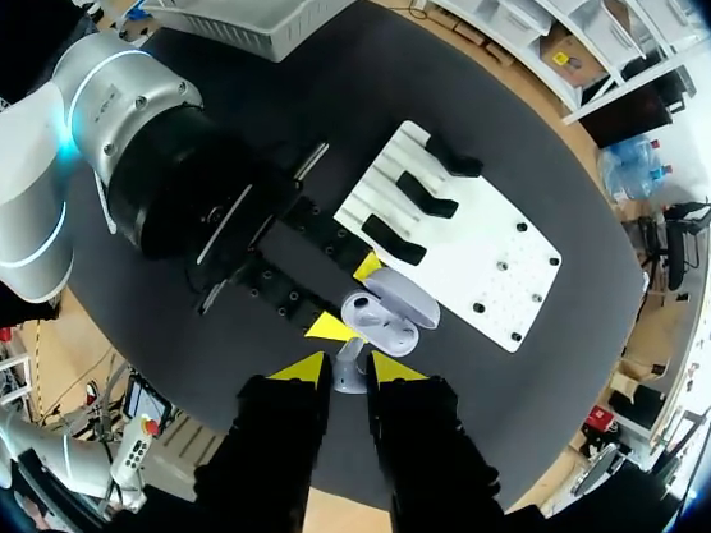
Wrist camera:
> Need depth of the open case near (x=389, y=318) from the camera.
The depth is 15.0 centimetres.
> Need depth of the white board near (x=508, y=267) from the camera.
The depth is 30.3 centimetres.
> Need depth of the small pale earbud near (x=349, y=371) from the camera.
The depth is 10.5 centimetres.
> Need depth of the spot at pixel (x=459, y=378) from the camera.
The depth is 31.0 centimetres.
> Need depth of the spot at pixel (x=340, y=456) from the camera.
The depth is 30.2 centimetres.
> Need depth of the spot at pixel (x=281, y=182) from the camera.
The depth is 14.1 centimetres.
